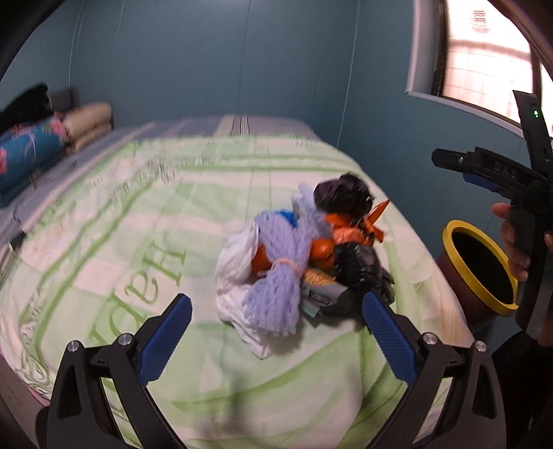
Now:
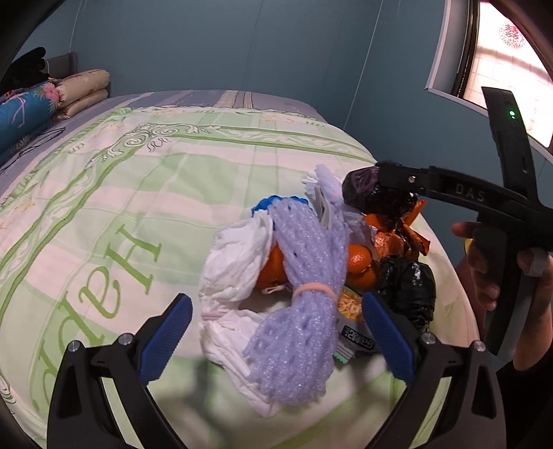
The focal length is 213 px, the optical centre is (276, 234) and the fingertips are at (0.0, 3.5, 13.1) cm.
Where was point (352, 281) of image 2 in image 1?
[323, 264]
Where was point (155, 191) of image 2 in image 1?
[175, 215]
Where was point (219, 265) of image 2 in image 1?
[227, 256]
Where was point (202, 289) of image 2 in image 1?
[217, 274]
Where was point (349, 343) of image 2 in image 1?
[314, 302]
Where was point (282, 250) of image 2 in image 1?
[263, 243]
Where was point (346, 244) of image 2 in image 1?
[307, 236]
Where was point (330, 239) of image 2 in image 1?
[293, 234]
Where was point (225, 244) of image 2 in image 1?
[230, 244]
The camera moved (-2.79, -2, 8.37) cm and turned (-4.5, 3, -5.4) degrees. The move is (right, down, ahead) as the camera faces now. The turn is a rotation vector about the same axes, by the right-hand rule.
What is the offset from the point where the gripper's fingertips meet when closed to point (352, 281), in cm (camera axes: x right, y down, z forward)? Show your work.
In image 1: (323, 264)
Lens distortion: too large to triangulate
Depth by eye ≈ 17.4 cm
Right of the camera ≈ 6.6 cm
Down from the camera ≈ 4.1 cm
From the fingertips = (right, down, depth) - fingertips = (6.6, 4.1, 17.4) - (0.0, 3.5, 13.1) = (6.6, 0.6, 4.3) cm
Between the fingers? no
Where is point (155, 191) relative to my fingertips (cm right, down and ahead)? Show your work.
In image 1: (175, 215)
Lens distortion: too large to triangulate
Depth by eye ≈ 26.6 cm
Right of the camera ≈ -17.5 cm
Down from the camera ≈ -6.2 cm
From the fingertips = (right, down, depth) - fingertips = (-17.5, -6.2, 26.6) - (0.0, 3.5, 13.1) = (-17.5, -9.7, 13.5) cm
Between the fingers? no
